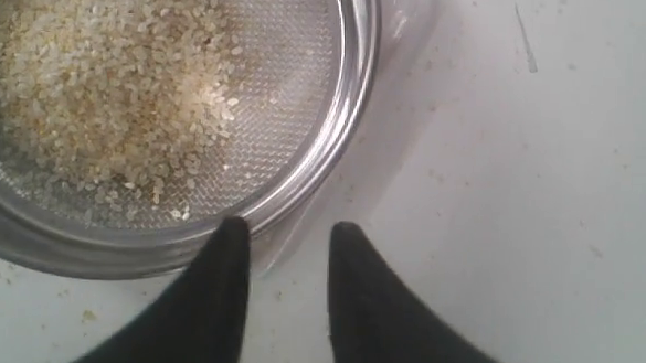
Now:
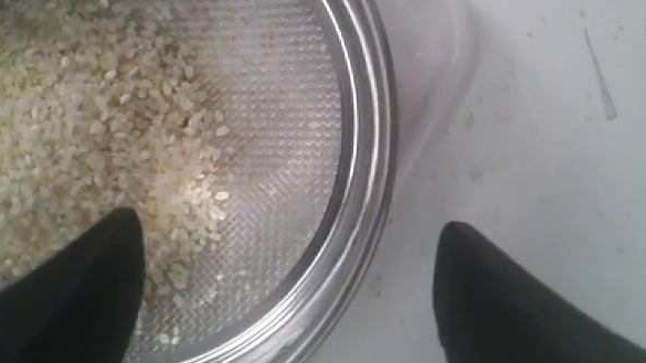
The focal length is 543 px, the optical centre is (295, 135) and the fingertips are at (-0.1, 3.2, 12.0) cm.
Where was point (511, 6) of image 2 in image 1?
out of view
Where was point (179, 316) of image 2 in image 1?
[190, 196]
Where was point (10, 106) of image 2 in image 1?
[74, 3]
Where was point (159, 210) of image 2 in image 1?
[183, 104]
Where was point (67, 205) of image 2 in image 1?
[114, 85]
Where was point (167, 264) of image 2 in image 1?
[184, 152]
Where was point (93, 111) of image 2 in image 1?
[140, 16]
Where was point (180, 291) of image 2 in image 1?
[192, 176]
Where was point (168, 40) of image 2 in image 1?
out of view
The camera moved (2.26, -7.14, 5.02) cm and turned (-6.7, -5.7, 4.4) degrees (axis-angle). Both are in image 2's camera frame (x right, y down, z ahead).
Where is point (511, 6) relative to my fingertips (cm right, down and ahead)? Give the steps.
Same point in image 1: out of view, so can't triangulate
Depth by eye ≈ 22.3 cm
Right of the camera = (x - centre x) · depth / focal length = (511 - 295) · 22.3 / 543 = 8.9 cm
Down from the camera = (y - centre y) · depth / focal length = (6 - 135) · 22.3 / 543 = -5.3 cm
Offset = (right, down, depth) - fingertips = (8.9, -5.3, 22.3) - (-0.1, 3.2, 12.0) = (9.0, -8.5, 10.3) cm
Between the fingers? no
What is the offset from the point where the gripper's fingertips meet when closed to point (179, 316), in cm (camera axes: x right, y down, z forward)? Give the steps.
Same point in image 1: (190, 196)
Lens distortion: small
Corrected for the turn = (190, 196) rotated by (6.7, 5.7, -4.4) degrees = (248, 138)
Disparity in y = 138 - 316 = -178 px
Pixels from centre = 138 - 135 = 3 px
Depth = (focal length · move down - pixels from centre · move ahead) / disparity = (543 · (-7.14) - 3 · 5.02) / (-178) = (-3877.02 - 15.06) / (-178) = -3892.08 / (-178) = 21.9 cm
Right of the camera = (x - centre x) · depth / focal length = (179 - 295) · 21.9 / 543 = -4.7 cm
Down from the camera = (y - centre y) · depth / focal length = (316 - 135) · 21.9 / 543 = 7.3 cm
Offset = (right, down, depth) - fingertips = (-4.7, 7.3, 21.9) - (-0.1, 3.2, 12.0) = (-4.6, 4.1, 9.9) cm
Between the fingers? no
